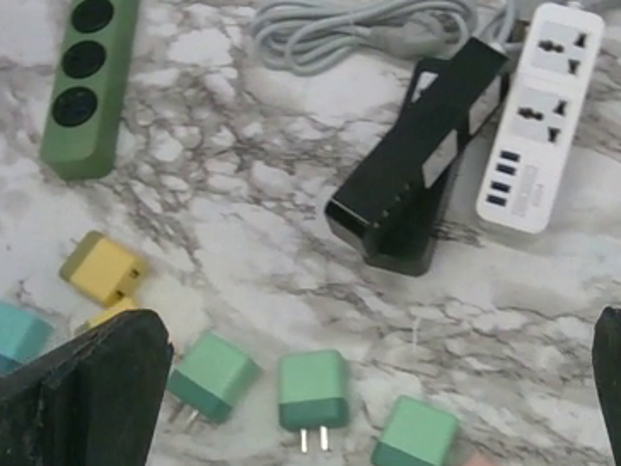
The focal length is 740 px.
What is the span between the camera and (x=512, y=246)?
1.638ft

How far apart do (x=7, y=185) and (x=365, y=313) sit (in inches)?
12.32

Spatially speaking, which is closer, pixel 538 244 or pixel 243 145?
pixel 538 244

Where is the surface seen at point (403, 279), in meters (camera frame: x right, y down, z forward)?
(0.065, 0.032, 0.509)

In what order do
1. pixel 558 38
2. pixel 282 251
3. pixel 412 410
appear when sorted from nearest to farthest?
pixel 412 410 → pixel 558 38 → pixel 282 251

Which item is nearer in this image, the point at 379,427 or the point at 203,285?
the point at 379,427

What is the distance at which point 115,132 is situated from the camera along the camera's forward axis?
606 millimetres

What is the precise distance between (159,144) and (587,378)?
367 mm

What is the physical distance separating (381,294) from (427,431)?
0.346ft

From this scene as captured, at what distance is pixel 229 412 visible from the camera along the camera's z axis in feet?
1.623

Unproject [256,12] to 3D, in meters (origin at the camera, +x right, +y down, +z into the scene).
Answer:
(-0.041, -0.175, 0.598)

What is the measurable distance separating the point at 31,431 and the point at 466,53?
1.394ft

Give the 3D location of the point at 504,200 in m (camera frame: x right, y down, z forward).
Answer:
(0.128, -0.021, 0.476)

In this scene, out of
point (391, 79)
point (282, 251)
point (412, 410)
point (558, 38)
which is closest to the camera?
point (412, 410)

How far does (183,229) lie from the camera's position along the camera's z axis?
565 millimetres

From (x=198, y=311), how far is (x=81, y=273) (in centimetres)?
8.5

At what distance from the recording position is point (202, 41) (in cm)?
63.6

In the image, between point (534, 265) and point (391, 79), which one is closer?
point (534, 265)

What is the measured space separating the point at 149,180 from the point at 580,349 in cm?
34.4

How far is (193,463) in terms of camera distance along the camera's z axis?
0.491 metres

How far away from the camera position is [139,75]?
636mm

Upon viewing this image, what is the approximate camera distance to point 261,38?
59.2cm

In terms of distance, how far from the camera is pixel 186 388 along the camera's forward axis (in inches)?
19.06
